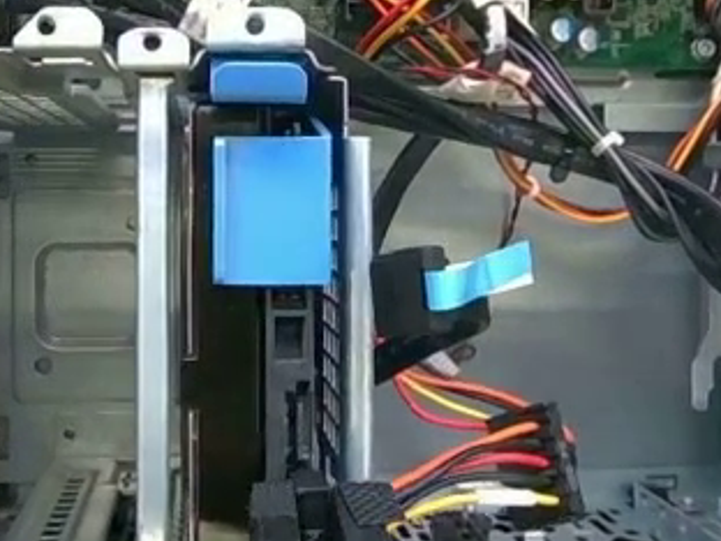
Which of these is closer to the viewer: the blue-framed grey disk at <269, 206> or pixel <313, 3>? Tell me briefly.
the blue-framed grey disk at <269, 206>

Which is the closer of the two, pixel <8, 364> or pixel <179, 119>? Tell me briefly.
Pixel <179, 119>, it seems.

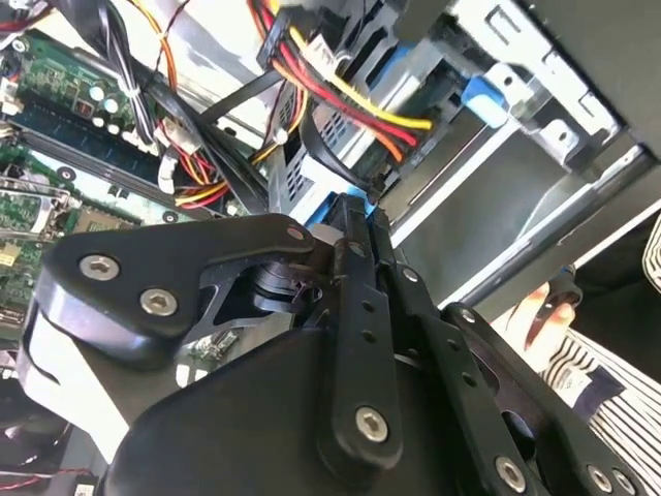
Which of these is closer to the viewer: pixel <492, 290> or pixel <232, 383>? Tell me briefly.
pixel <232, 383>

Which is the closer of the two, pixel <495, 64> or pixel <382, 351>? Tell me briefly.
Pixel <382, 351>, it seems.

